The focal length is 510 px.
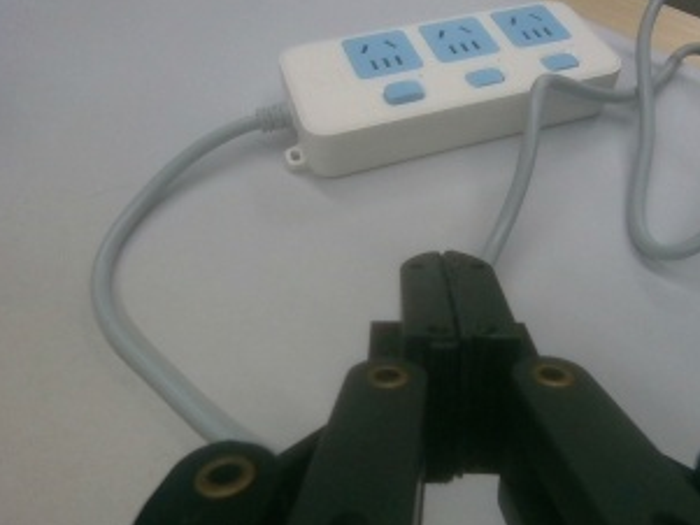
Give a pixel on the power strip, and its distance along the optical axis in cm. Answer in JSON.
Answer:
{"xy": [450, 80], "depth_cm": 24.0}

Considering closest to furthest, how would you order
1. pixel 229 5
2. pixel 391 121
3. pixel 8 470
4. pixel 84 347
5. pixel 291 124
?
pixel 8 470, pixel 84 347, pixel 391 121, pixel 291 124, pixel 229 5

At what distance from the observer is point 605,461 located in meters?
0.05

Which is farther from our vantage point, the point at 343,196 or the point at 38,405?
the point at 343,196

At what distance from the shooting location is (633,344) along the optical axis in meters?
0.19

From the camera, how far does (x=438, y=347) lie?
8.1cm

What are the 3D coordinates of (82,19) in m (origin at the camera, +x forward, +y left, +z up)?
(0.338, 0.170, 0.156)

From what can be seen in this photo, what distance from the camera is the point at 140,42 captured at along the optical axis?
321 millimetres

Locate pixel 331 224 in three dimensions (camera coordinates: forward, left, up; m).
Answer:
(0.233, 0.008, 0.017)

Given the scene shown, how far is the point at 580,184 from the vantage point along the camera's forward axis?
23.7 cm

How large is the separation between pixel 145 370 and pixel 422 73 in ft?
0.59

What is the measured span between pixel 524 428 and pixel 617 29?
370 millimetres

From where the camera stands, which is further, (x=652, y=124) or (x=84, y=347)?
(x=652, y=124)

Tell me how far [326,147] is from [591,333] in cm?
13.8

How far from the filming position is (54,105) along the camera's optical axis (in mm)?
291

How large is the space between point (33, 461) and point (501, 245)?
18.9 centimetres

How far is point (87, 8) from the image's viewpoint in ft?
1.13

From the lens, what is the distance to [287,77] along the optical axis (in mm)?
248

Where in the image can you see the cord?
(522, 191)
